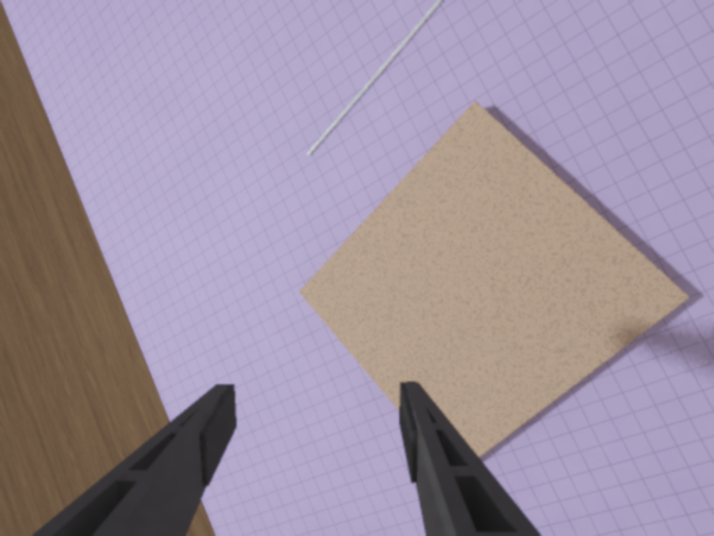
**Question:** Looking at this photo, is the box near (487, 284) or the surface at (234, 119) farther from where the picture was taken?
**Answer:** surface at (234, 119)

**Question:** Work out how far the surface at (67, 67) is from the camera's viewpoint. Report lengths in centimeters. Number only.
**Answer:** 50.8

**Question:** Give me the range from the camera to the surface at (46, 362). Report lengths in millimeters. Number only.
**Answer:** 1762

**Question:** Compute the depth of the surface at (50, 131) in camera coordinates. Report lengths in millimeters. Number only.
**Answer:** 1684

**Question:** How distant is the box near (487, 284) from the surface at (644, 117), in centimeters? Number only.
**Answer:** 14.7

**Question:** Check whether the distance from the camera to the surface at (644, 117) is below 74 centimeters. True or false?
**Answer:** True

